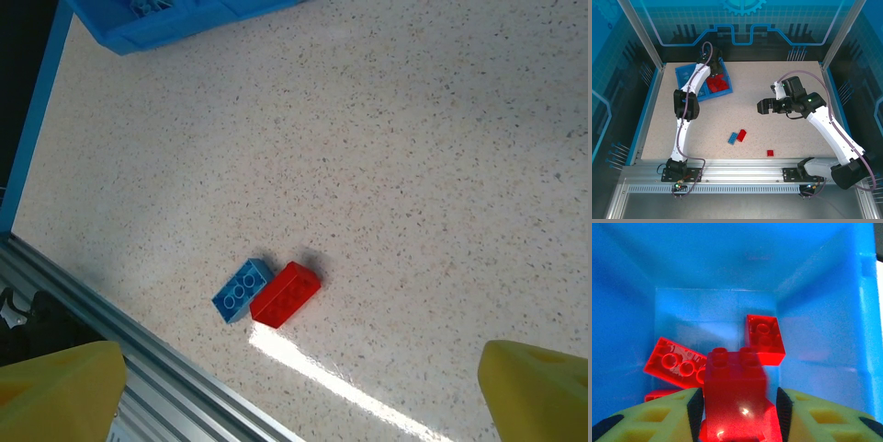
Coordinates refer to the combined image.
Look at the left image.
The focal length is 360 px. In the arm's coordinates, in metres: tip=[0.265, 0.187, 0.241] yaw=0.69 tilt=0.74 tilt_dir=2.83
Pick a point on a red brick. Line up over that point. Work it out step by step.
Red brick: at (286, 294)
Spot straight below the gripper: (423, 300)
Gap right in the image ≈ -0.116 m
Gap up in the image ≈ 0.006 m
Image right, in the arm's axes = (cos(yaw), sin(yaw)) = (cos(0.69), sin(0.69)) = (0.771, 0.637)
Image up, in the arm's axes = (-sin(yaw), cos(yaw)) = (-0.637, 0.771)
Move = gap right × image right + gap up × image up = -0.116 × (0.771, 0.637) + 0.006 × (-0.637, 0.771) = (-0.093, -0.069) m
Goal = tip + move = (0.265, 0.187) + (-0.093, -0.069) = (0.172, 0.118) m
Distance to move = √((-0.093)² + (-0.069)²) = 0.116 m
Lined up before the move (within 0.02 m)? 0.116 ≥ 0.02, so no
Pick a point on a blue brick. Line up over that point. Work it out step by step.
Blue brick: at (242, 292)
Spot straight below the gripper: (423, 300)
Gap right in the image ≈ -0.175 m
Gap up in the image ≈ 0.007 m
Image right, in the arm's axes = (cos(yaw), sin(yaw)) = (cos(0.69), sin(0.69)) = (0.771, 0.637)
Image up, in the arm's axes = (-sin(yaw), cos(yaw)) = (-0.637, 0.771)
Move = gap right × image right + gap up × image up = -0.175 × (0.771, 0.637) + 0.007 × (-0.637, 0.771) = (-0.139, -0.106) m
Goal = tip + move = (0.265, 0.187) + (-0.139, -0.106) = (0.126, 0.081) m
Distance to move = √((-0.139)² + (-0.106)²) = 0.175 m
Lined up before the move (within 0.02 m)? 0.175 ≥ 0.02, so no
